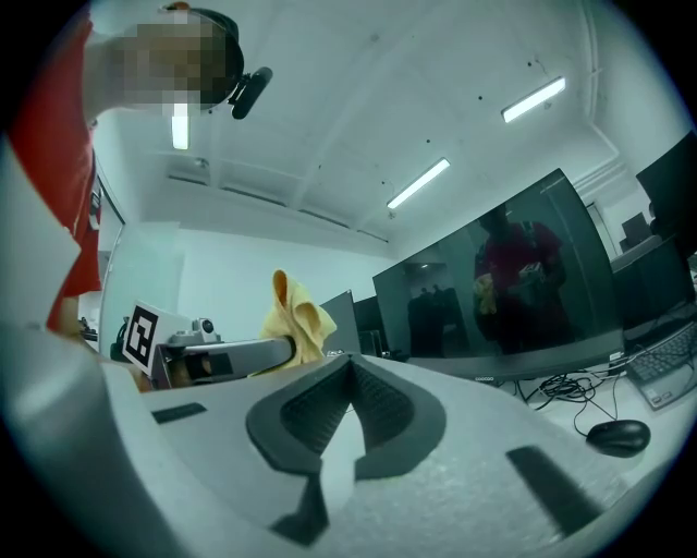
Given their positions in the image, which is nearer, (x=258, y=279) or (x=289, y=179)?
(x=258, y=279)

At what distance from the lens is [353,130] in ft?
6.370

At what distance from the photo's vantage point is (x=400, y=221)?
3.980m

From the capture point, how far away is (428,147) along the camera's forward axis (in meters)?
2.201

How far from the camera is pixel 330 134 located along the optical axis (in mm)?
1856

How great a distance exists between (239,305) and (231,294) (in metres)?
0.186

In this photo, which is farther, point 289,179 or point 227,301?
point 289,179

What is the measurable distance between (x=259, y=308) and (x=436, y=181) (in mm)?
3848

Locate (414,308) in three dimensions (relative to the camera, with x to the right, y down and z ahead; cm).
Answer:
(19.4, 10.8, 47.4)

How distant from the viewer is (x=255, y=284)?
7.172ft

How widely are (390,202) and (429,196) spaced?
1.215m

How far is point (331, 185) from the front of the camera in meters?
2.910

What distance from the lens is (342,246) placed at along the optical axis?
351.8cm

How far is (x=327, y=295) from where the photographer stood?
2780 millimetres

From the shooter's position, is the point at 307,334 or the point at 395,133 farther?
the point at 395,133

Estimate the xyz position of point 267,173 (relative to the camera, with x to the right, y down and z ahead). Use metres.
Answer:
(-1.485, -1.781, 2.486)

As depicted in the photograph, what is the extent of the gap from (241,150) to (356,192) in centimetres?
220.8

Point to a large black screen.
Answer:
[512, 293]
